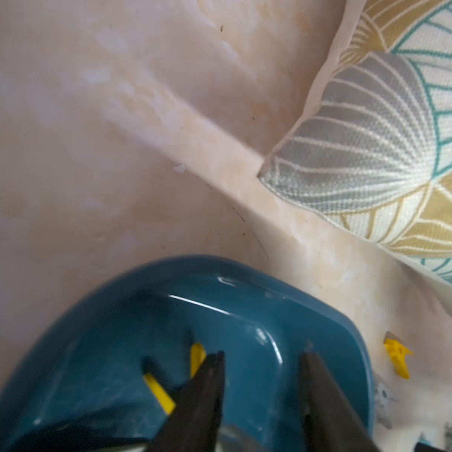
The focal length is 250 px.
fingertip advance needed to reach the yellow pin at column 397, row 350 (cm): 12.9
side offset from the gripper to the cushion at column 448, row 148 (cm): right 7.8
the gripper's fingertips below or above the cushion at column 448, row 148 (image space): below
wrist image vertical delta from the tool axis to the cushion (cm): up 6.7
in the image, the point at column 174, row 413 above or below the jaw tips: below
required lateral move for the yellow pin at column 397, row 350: right
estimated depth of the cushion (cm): 10.5
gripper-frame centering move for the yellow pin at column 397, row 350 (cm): right 15.3, down 15.7
